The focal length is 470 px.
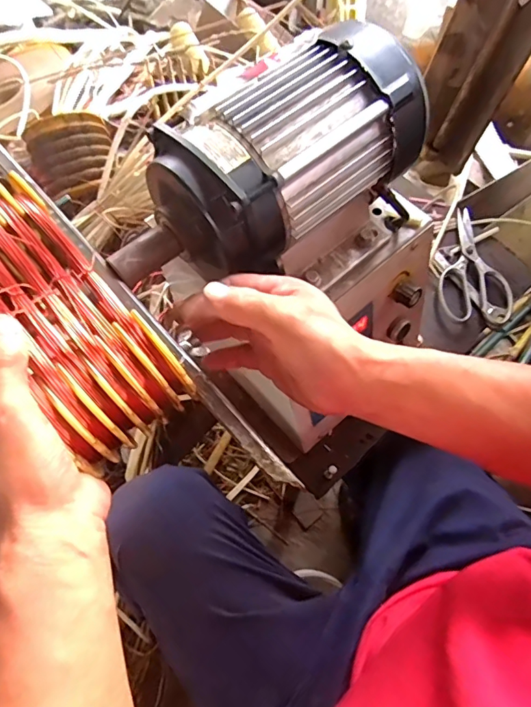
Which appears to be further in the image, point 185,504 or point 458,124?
point 458,124

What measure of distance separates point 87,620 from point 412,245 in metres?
0.40

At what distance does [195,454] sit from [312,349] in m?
0.88

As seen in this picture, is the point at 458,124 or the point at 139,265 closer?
the point at 139,265

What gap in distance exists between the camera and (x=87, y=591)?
253 mm

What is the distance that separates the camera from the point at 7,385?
0.25 metres

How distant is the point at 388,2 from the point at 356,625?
1472mm

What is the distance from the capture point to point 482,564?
1.399 ft

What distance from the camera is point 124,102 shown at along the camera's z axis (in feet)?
2.55

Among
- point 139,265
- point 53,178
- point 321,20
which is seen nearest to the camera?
point 139,265

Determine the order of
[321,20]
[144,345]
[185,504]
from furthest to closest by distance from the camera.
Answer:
[321,20], [185,504], [144,345]

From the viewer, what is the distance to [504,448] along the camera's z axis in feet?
1.11

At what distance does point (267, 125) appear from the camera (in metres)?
0.33

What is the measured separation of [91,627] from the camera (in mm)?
250

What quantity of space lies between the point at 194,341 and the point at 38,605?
17.8 centimetres

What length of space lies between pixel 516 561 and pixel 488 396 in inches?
8.61

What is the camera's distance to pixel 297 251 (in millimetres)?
417

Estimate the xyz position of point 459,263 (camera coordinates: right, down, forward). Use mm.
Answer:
(279, -129, 670)

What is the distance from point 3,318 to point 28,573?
0.14 m

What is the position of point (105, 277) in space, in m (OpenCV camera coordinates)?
(-0.116, -0.055, 0.338)

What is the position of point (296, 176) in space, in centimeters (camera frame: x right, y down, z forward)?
(2.2, -12.7, 33.4)

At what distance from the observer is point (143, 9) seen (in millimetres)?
1180
